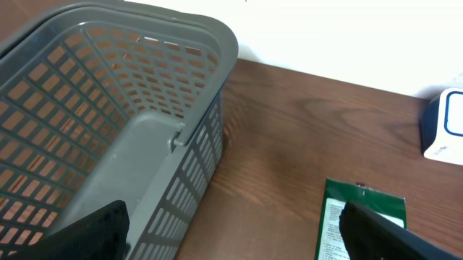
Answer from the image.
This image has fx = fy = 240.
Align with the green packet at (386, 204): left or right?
right
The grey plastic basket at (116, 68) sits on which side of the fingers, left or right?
left
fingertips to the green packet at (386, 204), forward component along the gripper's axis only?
25 centimetres
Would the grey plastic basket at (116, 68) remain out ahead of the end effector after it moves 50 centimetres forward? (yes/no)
no
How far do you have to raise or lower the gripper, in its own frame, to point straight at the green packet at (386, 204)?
24 centimetres down
